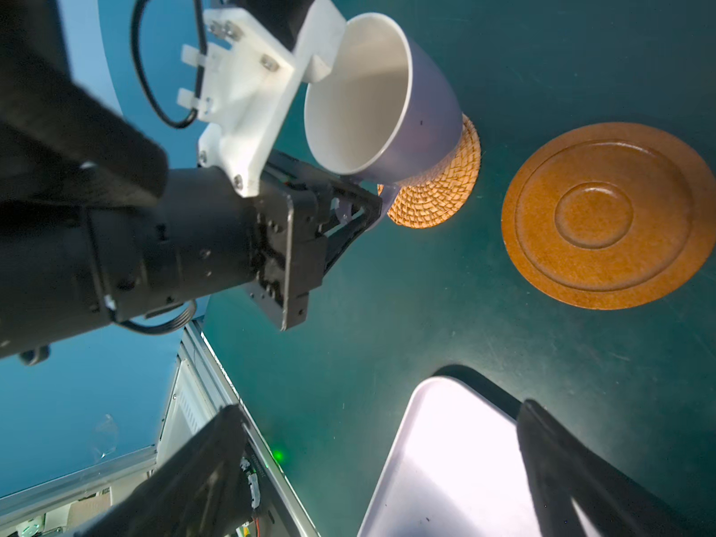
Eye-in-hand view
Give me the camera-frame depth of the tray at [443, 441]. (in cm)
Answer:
25.2
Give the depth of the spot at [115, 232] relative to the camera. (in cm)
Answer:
10.2
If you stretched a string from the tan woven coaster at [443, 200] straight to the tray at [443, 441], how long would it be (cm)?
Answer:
18.7
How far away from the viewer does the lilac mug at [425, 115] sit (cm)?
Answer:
16.4
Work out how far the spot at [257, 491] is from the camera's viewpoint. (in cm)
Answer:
41.1
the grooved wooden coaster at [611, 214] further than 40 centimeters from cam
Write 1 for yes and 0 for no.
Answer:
0
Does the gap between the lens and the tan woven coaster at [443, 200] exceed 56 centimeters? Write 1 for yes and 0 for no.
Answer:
0
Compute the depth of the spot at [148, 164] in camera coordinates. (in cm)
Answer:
9.2
